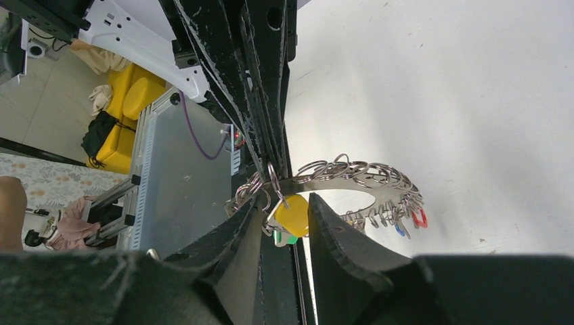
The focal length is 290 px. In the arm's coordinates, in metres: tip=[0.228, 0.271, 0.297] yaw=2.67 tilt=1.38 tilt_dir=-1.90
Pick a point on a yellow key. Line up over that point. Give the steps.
Yellow key: at (292, 219)
Spot straight below the gripper: (421, 261)
Offset right in the picture ≈ -0.018 m
Offset up in the picture ≈ 0.000 m
Picture right, in the arm's axes = (cos(yaw), sin(yaw)) = (cos(2.67), sin(2.67)) = (-0.891, 0.454)
Picture up, in the arm's axes = (-sin(yaw), cos(yaw)) = (-0.454, -0.891)
Move = offset right * picture right + offset up * picture up = -0.018 * (-0.891, 0.454) + 0.000 * (-0.454, -0.891) = (0.016, -0.008) m
New position = tip + move = (0.228, 0.271) + (0.016, -0.008) = (0.244, 0.263) m
Distance to move = sqrt(0.016^2 + (-0.008)^2) = 0.018 m
Lined up before the move (within 0.02 m)? 0.018 < 0.02, so yes
